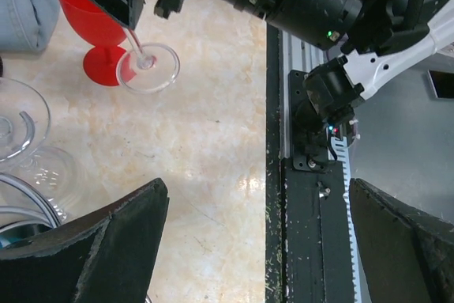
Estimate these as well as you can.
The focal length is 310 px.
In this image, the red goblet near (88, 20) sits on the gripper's left.
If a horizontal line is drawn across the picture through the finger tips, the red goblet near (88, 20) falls above it.
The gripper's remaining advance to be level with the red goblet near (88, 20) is 24 cm.
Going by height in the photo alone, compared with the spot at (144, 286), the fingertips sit higher.
